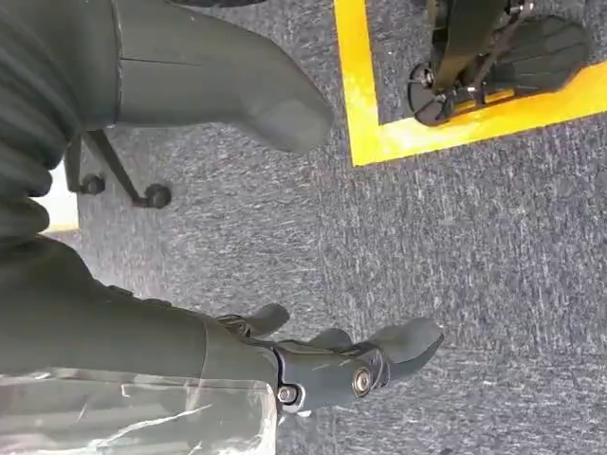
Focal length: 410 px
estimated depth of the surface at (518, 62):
55.4 centimeters.
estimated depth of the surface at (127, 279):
130.0 centimeters.
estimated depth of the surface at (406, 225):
70.2 centimeters.
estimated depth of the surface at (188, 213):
108.7 centimeters.
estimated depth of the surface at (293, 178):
86.2 centimeters.
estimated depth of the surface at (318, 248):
82.9 centimeters.
